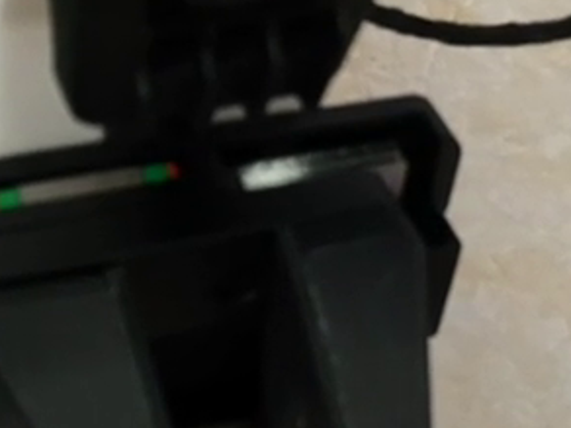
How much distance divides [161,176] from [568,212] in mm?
406

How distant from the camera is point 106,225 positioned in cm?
13.8

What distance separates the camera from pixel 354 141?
0.168 m

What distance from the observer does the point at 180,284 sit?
142mm

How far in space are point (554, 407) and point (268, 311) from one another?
32.6cm

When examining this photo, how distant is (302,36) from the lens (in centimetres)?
10.7

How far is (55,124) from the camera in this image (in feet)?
0.489

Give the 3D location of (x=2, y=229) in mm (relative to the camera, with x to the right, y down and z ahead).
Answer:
(-39, 2, 136)

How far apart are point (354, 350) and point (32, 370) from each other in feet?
0.138

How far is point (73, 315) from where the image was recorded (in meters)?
0.127

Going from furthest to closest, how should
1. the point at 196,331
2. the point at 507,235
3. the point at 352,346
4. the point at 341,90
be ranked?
the point at 341,90 > the point at 507,235 > the point at 196,331 > the point at 352,346

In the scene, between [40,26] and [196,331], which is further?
[196,331]

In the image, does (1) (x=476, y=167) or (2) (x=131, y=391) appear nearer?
(2) (x=131, y=391)

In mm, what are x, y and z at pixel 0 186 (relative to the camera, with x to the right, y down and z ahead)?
(-42, -4, 145)

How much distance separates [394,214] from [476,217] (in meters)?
0.369

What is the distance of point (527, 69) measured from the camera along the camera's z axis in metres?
0.587

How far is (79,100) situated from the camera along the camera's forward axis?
0.112 meters

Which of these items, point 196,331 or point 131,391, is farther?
point 196,331

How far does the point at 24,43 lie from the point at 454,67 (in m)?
0.466

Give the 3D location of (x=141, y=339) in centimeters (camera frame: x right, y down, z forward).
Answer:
(-1.9, 1.6, 12.9)

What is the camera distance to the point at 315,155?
164 mm

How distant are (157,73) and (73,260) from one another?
36mm

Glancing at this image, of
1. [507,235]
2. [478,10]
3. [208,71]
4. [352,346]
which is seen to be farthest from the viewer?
[478,10]
